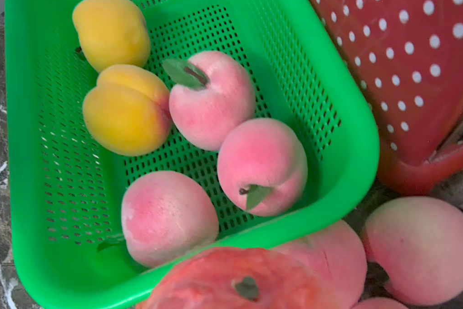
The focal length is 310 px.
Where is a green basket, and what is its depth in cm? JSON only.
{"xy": [96, 297], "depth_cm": 19.4}
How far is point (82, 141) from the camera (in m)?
0.31
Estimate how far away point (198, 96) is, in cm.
26.1
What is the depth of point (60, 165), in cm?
26.6
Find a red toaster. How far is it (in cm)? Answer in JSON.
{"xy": [416, 42], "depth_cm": 18.0}
